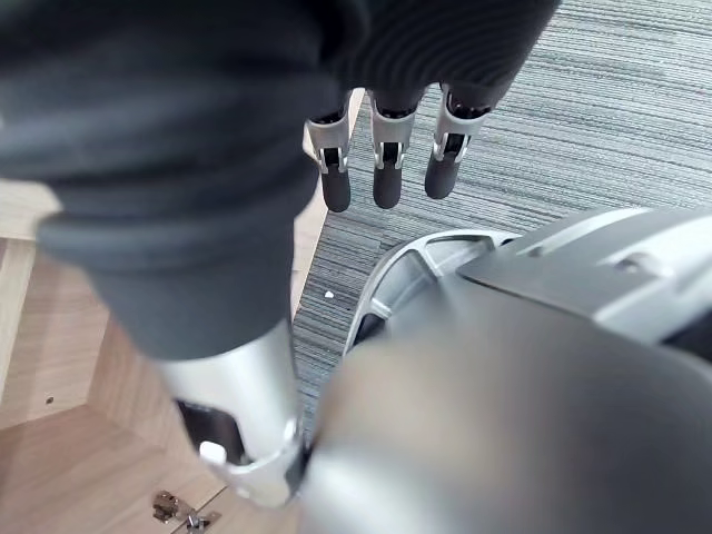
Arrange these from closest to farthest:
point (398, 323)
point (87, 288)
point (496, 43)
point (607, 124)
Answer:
point (496, 43) → point (398, 323) → point (607, 124) → point (87, 288)

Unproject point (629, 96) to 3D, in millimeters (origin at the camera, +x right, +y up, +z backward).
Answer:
(442, 282, -521)

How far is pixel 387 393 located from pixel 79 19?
0.074 metres

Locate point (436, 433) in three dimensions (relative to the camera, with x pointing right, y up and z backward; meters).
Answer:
(0.022, -0.037, -0.081)

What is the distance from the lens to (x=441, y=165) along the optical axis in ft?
0.539

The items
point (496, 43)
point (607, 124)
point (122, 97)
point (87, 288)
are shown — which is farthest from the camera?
point (87, 288)

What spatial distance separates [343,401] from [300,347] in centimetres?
58.3

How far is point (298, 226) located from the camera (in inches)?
23.72

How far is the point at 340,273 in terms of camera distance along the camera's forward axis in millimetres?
646

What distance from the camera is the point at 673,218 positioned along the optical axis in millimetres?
76

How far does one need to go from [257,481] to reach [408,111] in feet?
0.422

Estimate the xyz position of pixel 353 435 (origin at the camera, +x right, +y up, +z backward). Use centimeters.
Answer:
(0.2, -3.4, -7.2)

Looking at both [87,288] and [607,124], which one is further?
[87,288]

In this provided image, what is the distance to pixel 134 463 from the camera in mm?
579

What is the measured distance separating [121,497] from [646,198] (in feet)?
3.003

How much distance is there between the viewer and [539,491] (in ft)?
0.221

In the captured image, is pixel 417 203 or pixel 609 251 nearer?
pixel 609 251

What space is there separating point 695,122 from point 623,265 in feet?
2.212

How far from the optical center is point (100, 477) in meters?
0.530

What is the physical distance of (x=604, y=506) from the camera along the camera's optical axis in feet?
0.206

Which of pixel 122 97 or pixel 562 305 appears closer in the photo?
pixel 122 97

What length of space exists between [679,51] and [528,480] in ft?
2.466

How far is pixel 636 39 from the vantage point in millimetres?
519
